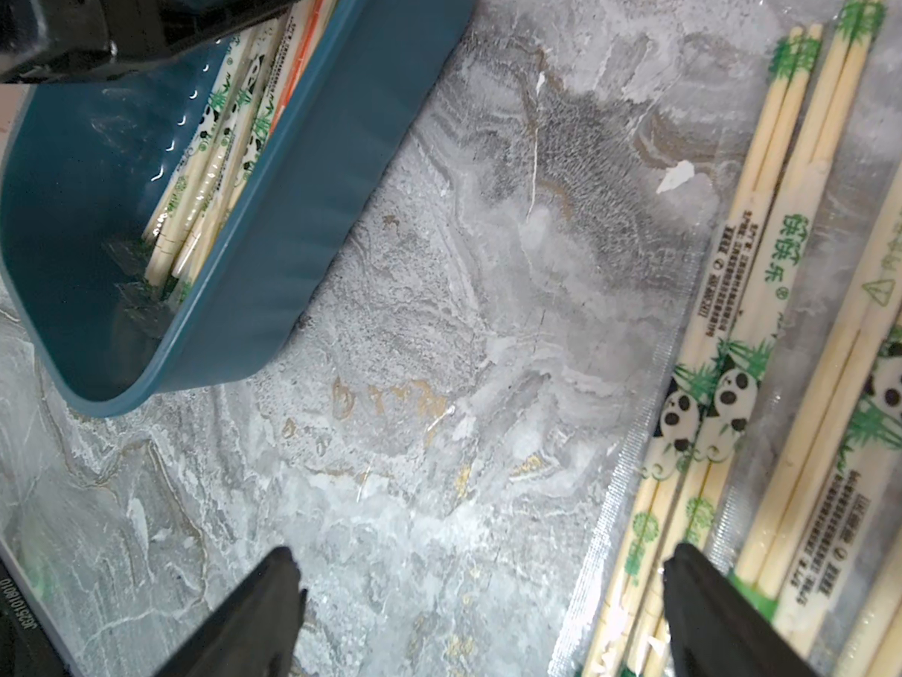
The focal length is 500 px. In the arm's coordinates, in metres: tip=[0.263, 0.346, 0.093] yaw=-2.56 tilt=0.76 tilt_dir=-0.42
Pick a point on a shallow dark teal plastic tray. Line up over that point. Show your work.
Shallow dark teal plastic tray: at (80, 183)
Spot straight below the gripper: (599, 490)
Offset right in the image ≈ -0.253 m
Offset up in the image ≈ 0.125 m
Image right, in the arm's axes = (cos(yaw), sin(yaw)) = (cos(-2.56), sin(-2.56)) = (-0.836, -0.549)
Image up, in the arm's axes = (-sin(yaw), cos(yaw)) = (0.549, -0.836)
Move = offset right · image right + offset up · image up = -0.253 · (-0.836, -0.549) + 0.125 · (0.549, -0.836) = (0.280, 0.034) m
Target = tip + move = (0.263, 0.346) + (0.280, 0.034) = (0.543, 0.380) m
Length of the move = √(0.280² + 0.034²) = 0.282 m
Already lined up (within 0.02 m)? 0.282 ≥ 0.02, so no
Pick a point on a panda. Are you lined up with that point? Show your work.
Panda: at (899, 382)
Spot straight below the gripper: (599, 490)
Offset right in the image ≈ 0.081 m
Offset up in the image ≈ 0.034 m
Image right, in the arm's axes = (cos(yaw), sin(yaw)) = (cos(-2.56), sin(-2.56)) = (-0.836, -0.549)
Image up, in the arm's axes = (-sin(yaw), cos(yaw)) = (0.549, -0.836)
Move = offset right · image right + offset up · image up = 0.081 · (-0.836, -0.549) + 0.034 · (0.549, -0.836) = (-0.049, -0.073) m
Target = tip + move = (0.263, 0.346) + (-0.049, -0.073) = (0.214, 0.273) m
Length of the move = √((-0.049)² + (-0.073)²) = 0.088 m
Lined up (within 0.02 m)? 0.088 ≥ 0.02, so no
